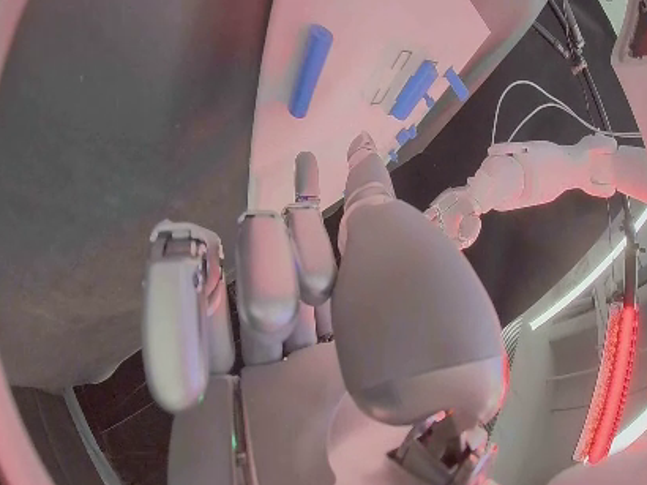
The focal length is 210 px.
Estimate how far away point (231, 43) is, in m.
0.081
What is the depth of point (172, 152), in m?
0.099
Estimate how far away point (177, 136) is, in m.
0.095
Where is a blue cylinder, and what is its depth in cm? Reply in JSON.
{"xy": [319, 40], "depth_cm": 9.8}
